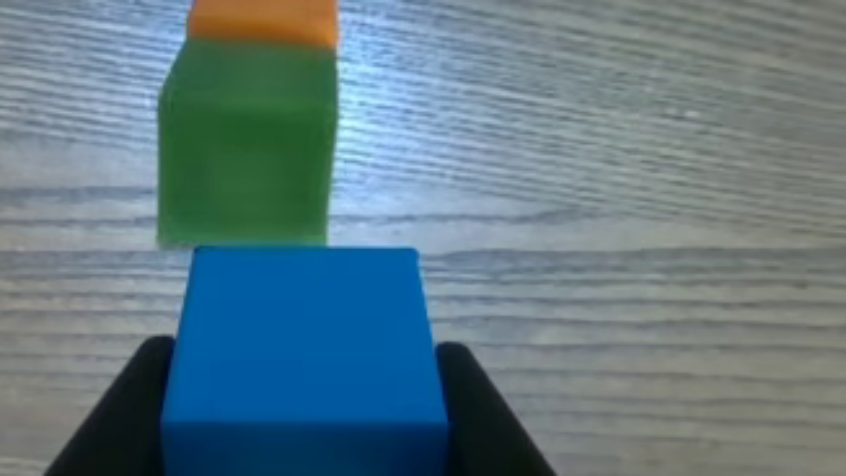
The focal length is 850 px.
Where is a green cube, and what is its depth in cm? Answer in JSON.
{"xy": [244, 143], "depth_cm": 12.7}
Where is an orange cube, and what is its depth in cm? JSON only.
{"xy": [265, 11], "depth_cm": 14.9}
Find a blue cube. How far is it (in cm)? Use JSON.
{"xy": [303, 335], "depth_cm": 8.5}
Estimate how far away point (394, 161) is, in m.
0.24
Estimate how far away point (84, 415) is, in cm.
27.5
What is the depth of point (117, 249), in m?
0.25
